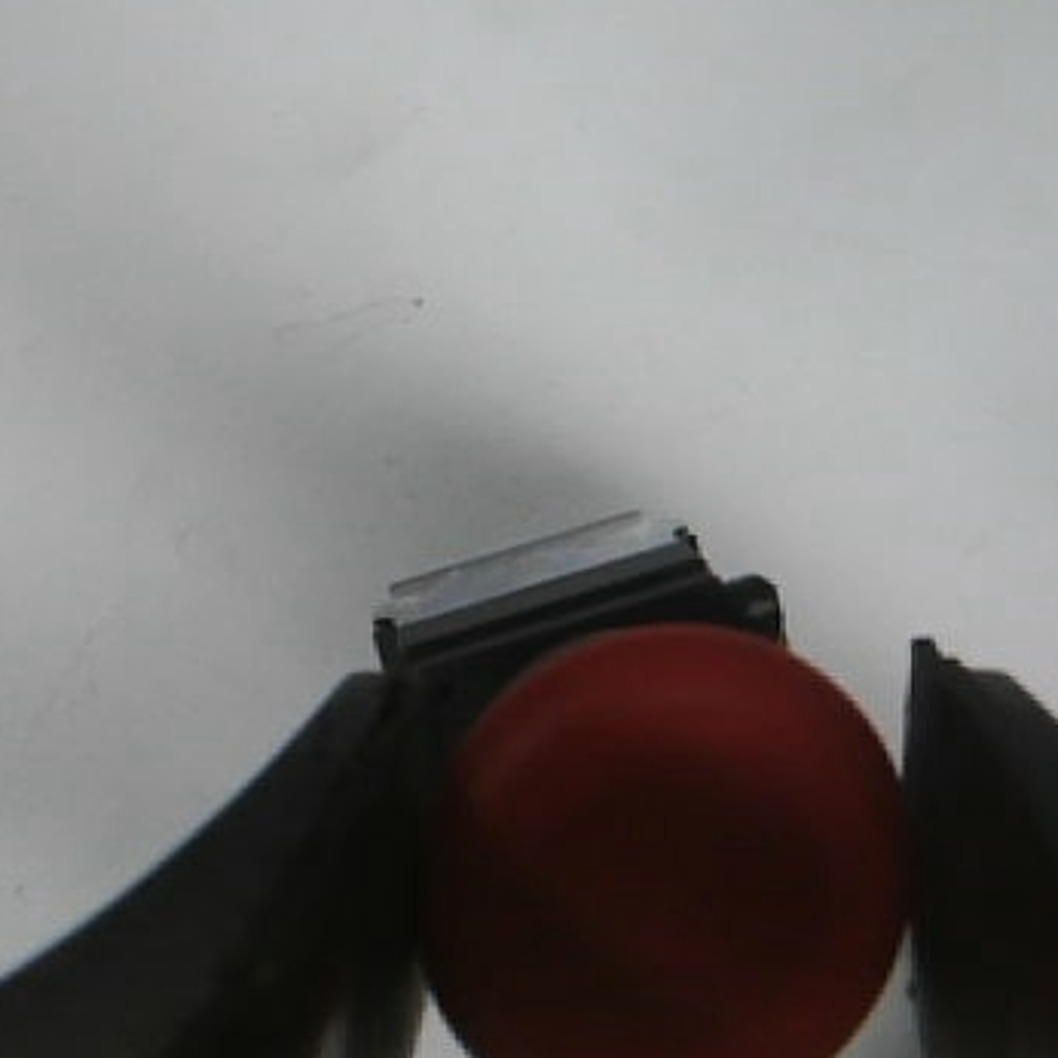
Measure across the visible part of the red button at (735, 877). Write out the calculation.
Actual size ~ 3.5 cm
Endpoints: (432, 877), (903, 877)
Size in pixels = 903 - 432 = 471 px
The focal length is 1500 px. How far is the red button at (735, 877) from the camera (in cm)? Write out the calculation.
Depth = focal length * actual size / size in pixels = 1500 * 3.5 / 471 = 11.1 cm
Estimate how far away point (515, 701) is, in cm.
11.2
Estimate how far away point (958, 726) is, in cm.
10.2
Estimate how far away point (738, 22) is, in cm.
26.1
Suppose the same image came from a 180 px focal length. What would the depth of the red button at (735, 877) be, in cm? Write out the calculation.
Depth = focal length * actual size / size in pixels = 180 * 3.5 / 471 = 1.3 cm
